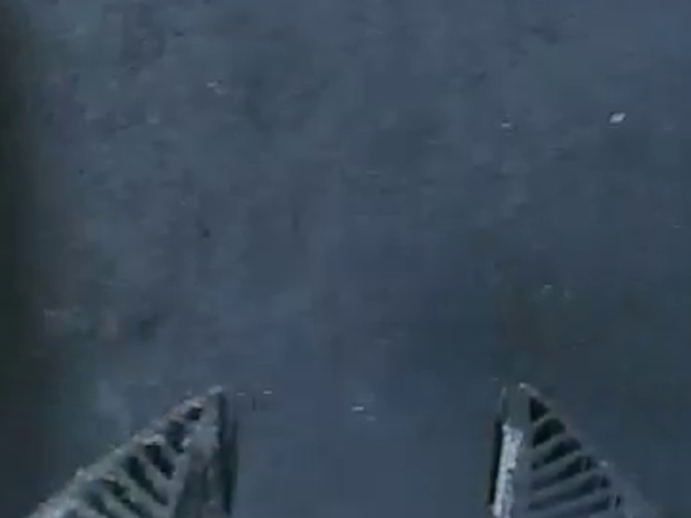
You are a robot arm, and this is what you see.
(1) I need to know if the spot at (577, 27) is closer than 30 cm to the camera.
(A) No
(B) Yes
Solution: B
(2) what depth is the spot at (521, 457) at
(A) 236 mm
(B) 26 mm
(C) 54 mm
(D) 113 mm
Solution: D
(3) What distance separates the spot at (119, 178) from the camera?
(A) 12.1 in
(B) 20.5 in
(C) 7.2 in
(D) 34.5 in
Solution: C
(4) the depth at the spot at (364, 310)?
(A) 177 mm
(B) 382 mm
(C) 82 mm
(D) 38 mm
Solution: A
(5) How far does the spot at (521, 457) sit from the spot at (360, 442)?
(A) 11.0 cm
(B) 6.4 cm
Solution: B
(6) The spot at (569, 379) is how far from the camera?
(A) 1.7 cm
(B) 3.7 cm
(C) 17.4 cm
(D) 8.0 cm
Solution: C
